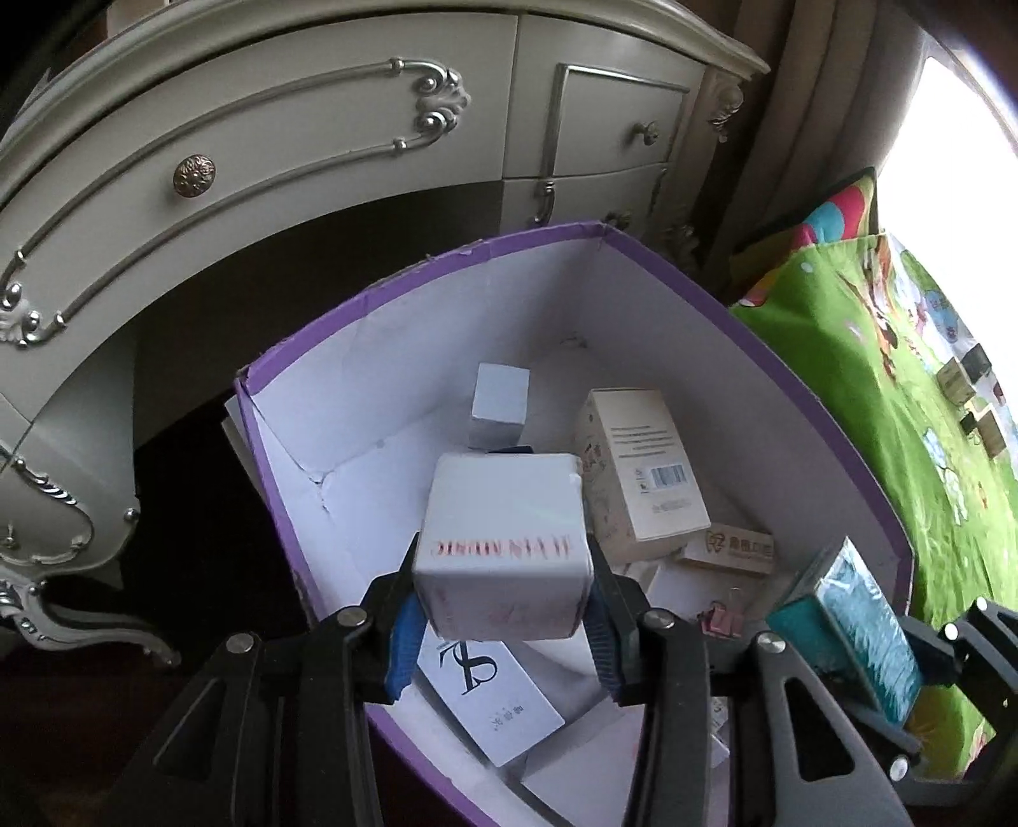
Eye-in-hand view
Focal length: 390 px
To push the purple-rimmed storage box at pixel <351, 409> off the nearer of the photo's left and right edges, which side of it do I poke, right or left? right
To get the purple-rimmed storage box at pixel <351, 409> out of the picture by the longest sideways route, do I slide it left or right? right
